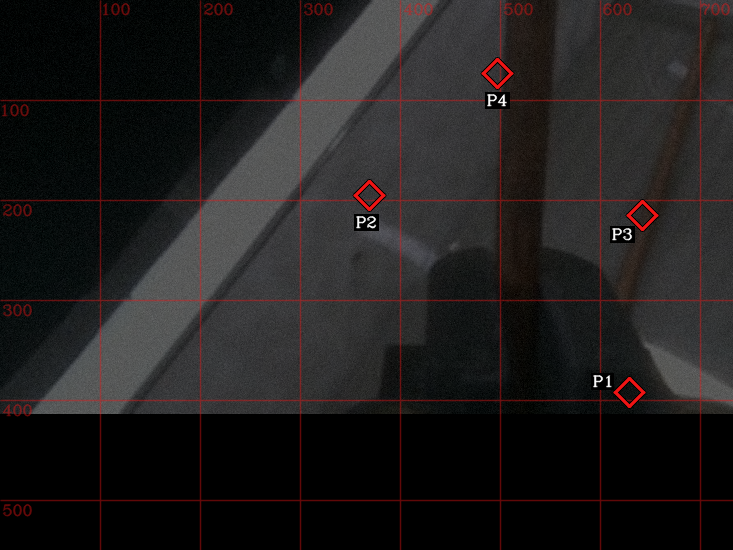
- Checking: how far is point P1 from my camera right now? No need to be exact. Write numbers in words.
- Seventy millimetres.
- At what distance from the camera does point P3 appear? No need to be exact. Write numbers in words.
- Two hundred forty millimetres.
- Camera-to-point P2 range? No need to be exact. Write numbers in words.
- Two hundred forty-seven millimetres.
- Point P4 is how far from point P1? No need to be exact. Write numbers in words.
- Two hundred eleven millimetres.
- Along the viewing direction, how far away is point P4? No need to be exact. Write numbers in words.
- Two hundred sixty-nine millimetres.
